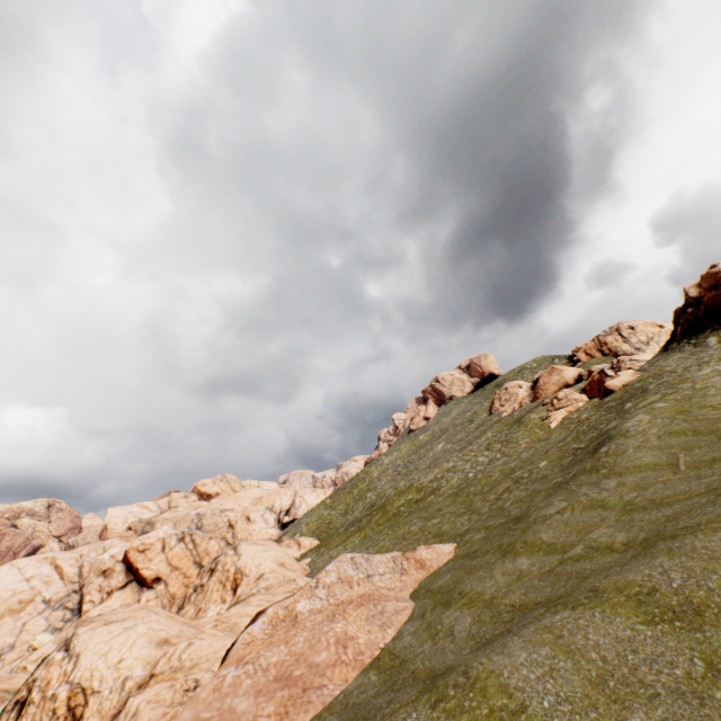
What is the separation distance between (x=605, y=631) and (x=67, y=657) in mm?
27260

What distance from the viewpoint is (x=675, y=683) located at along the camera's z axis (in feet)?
14.9

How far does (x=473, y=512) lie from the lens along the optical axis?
27234 millimetres

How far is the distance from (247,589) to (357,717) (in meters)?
19.7

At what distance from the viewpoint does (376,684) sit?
29.0ft

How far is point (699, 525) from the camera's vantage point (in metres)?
7.71

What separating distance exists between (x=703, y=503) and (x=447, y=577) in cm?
916

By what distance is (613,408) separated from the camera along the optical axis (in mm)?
28078

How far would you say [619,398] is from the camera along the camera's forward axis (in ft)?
96.0

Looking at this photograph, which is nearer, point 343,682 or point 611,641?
point 611,641

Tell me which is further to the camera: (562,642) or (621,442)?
(621,442)

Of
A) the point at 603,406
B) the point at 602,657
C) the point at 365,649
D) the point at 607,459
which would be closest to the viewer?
the point at 602,657

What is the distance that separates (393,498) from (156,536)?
47.6 m

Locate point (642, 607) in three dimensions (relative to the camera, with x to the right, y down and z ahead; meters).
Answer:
(4.61, 4.04, 5.89)

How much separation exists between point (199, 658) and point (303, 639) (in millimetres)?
7278

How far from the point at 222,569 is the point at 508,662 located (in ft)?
116

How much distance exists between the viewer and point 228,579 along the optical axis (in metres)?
32.6

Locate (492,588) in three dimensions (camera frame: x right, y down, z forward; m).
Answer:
(4.08, 7.03, 11.11)

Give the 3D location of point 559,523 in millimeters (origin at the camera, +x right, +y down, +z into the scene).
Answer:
(7425, 6078, 13461)

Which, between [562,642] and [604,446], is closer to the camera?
[562,642]

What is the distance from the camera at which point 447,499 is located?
35.1 m

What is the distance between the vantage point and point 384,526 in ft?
142

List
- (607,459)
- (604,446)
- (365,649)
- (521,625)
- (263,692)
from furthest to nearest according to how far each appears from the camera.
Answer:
(604,446), (607,459), (365,649), (263,692), (521,625)
